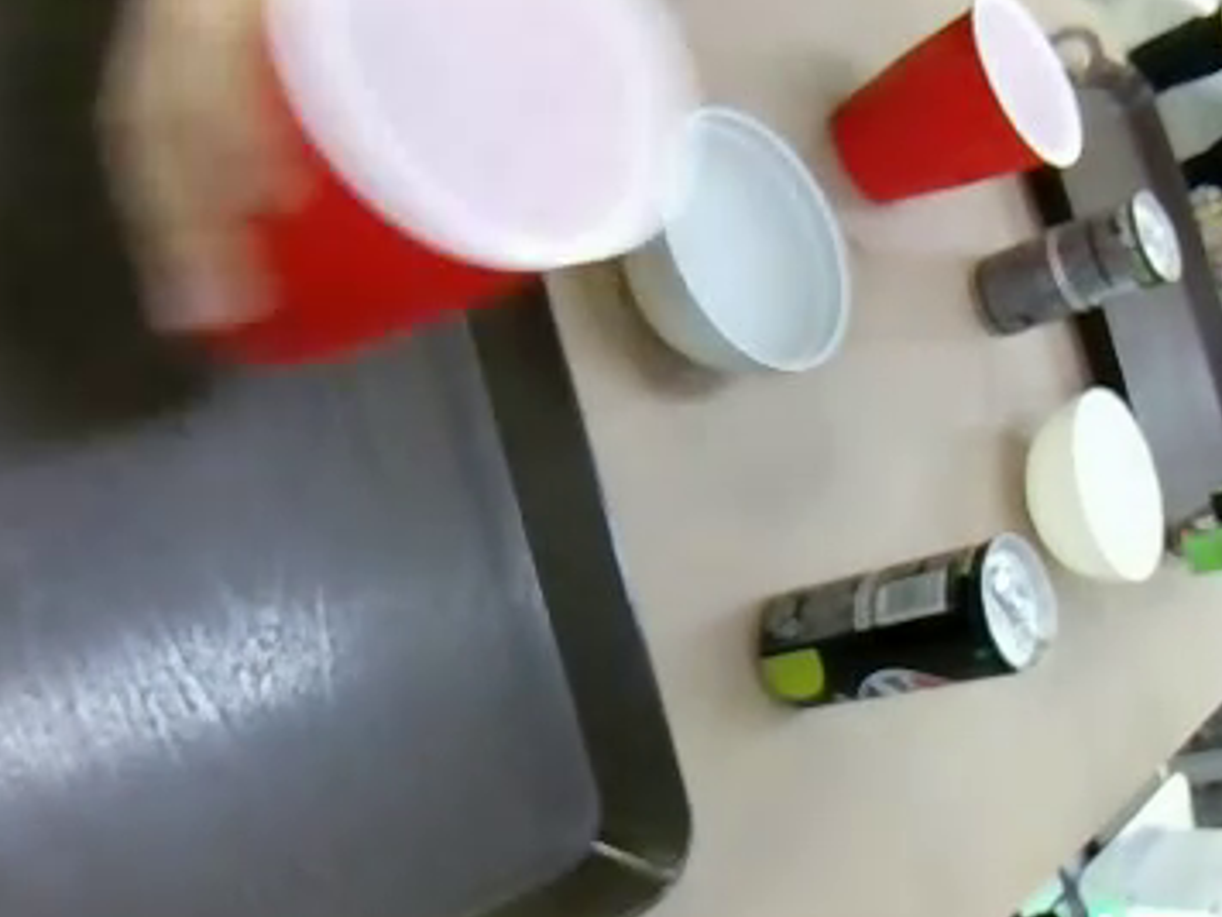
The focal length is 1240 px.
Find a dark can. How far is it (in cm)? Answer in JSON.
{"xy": [955, 616], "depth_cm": 43.6}
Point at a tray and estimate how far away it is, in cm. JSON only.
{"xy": [187, 698], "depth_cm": 36.1}
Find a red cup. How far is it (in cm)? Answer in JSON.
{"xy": [980, 101], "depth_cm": 55.9}
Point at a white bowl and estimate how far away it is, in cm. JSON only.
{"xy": [743, 279], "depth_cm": 56.0}
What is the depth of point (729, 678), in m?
0.53
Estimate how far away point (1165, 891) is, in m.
1.07
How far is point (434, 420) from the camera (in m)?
0.45
